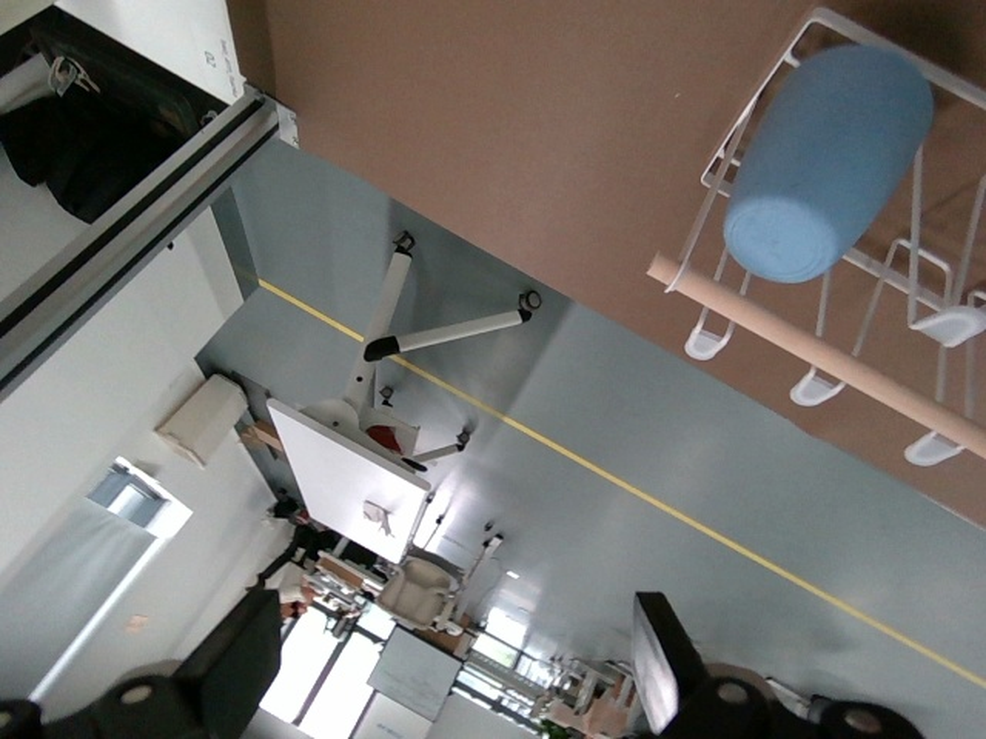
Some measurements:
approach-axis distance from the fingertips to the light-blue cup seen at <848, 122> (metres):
0.127
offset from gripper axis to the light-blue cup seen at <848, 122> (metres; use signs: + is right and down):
(0.173, -0.170)
